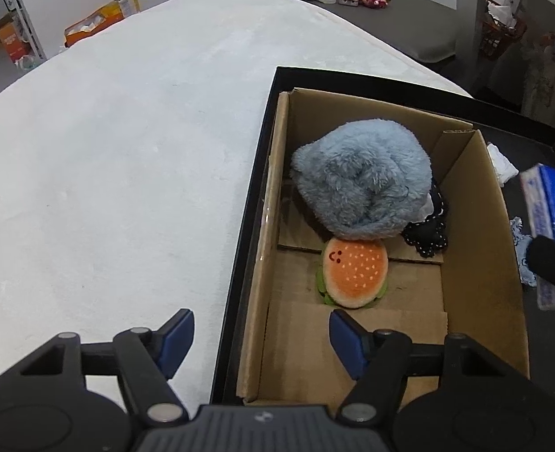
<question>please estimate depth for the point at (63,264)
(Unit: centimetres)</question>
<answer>Estimated at 24.5 centimeters.</answer>
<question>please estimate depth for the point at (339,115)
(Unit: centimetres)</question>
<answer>Estimated at 22.0 centimeters.</answer>
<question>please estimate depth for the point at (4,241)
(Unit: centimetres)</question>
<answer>Estimated at 25.6 centimeters.</answer>
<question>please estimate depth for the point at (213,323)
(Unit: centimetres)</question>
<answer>Estimated at 22.5 centimeters.</answer>
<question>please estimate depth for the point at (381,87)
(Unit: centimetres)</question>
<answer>Estimated at 33.5 centimeters.</answer>
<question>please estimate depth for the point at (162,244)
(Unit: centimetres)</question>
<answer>Estimated at 25.7 centimeters.</answer>
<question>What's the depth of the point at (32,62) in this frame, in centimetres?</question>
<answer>It's roughly 93.1 centimeters from the lens.</answer>
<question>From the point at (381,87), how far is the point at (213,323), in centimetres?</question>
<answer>29.8 centimeters</answer>
